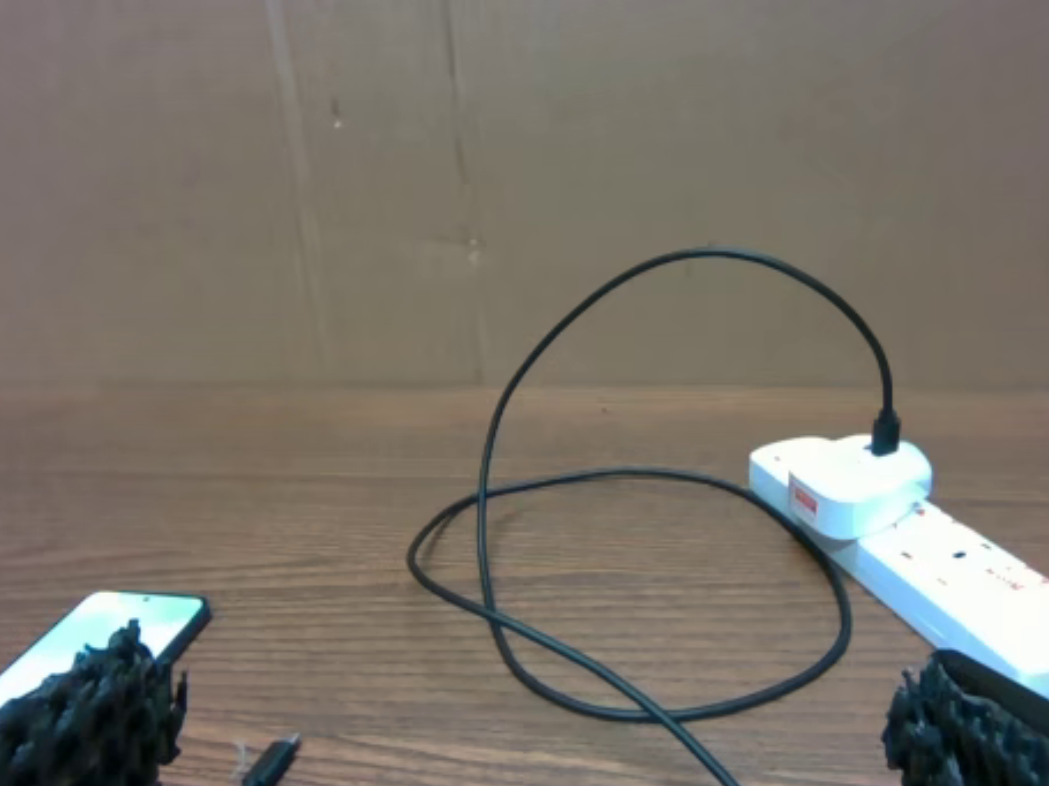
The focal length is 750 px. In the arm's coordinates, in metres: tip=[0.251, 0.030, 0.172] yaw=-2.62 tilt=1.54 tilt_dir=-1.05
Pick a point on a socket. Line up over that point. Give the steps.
Socket: at (930, 542)
Where the gripper would land: below the image
Gap right in the image ≈ 0.173 m
Gap up in the image ≈ 0.228 m
Image right, in the arm's axes = (cos(yaw), sin(yaw)) = (cos(-2.62), sin(-2.62)) = (-0.867, -0.498)
Image up, in the arm's axes = (-sin(yaw), cos(yaw)) = (0.498, -0.867)
Move = gap right × image right + gap up × image up = 0.173 × (-0.867, -0.498) + 0.228 × (0.498, -0.867) = (-0.036, -0.284) m
Goal = tip + move = (0.251, 0.030) + (-0.036, -0.284) = (0.215, -0.254) m
Distance to move = √((-0.036)² + (-0.284)²) = 0.286 m
Already lined up (within 0.02 m)? 0.286 ≥ 0.02, so no
